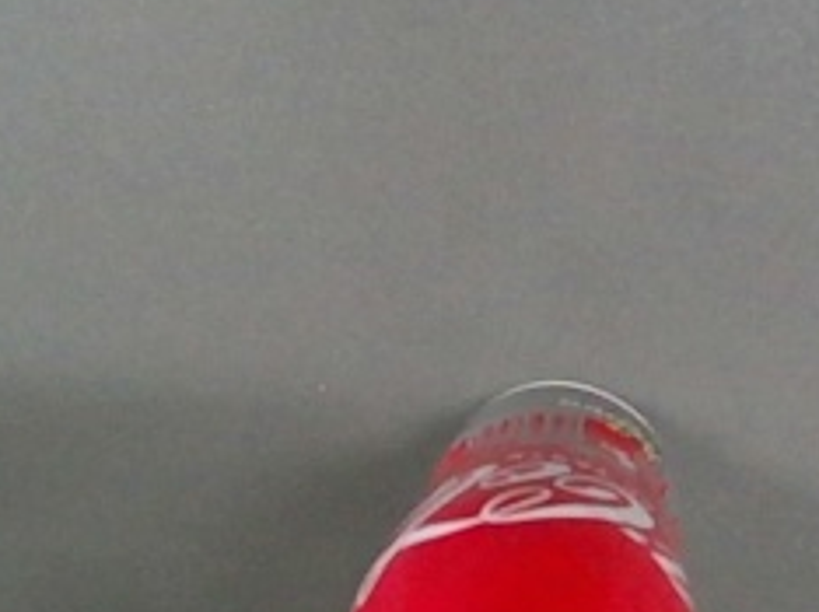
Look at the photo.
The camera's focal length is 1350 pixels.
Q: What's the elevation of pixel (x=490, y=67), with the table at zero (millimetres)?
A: Around 0 mm
